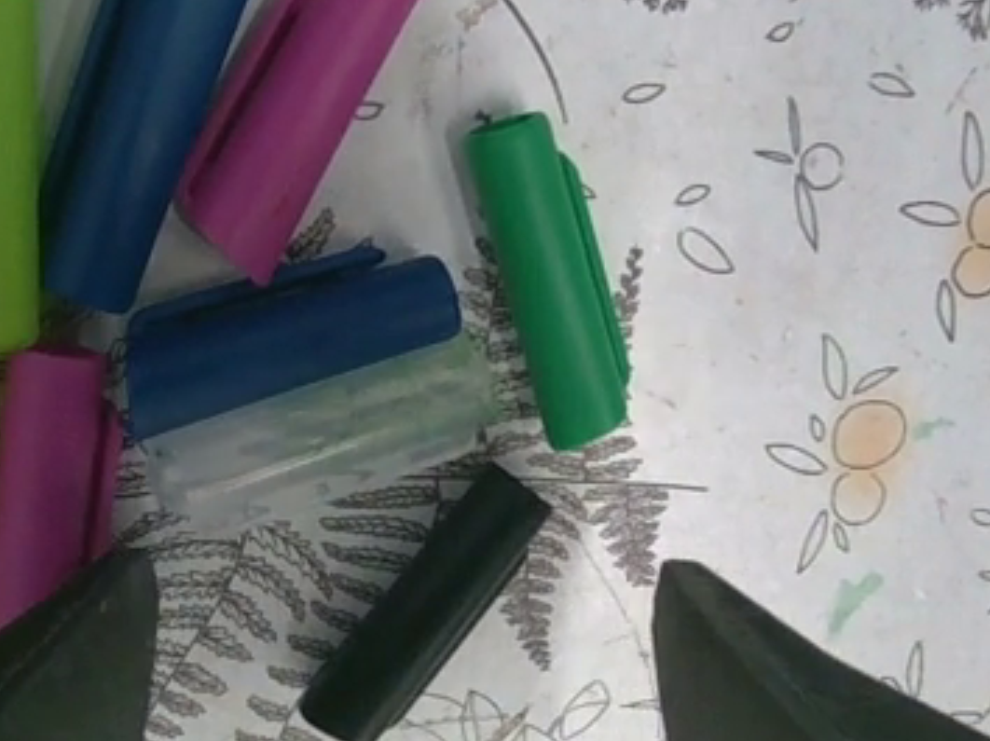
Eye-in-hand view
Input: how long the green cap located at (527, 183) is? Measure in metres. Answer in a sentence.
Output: The object referred to as the green cap located at (527, 183) is roughly 0.042 m long.
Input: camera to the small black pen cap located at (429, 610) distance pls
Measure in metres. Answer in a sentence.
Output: The depth of the small black pen cap located at (429, 610) is 0.157 m.
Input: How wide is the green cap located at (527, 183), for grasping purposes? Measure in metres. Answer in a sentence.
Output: The true width of the green cap located at (527, 183) is 0.013 m.
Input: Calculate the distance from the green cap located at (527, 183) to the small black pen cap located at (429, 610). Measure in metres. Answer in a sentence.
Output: distance from the green cap located at (527, 183) to the small black pen cap located at (429, 610) is roughly 0.056 m
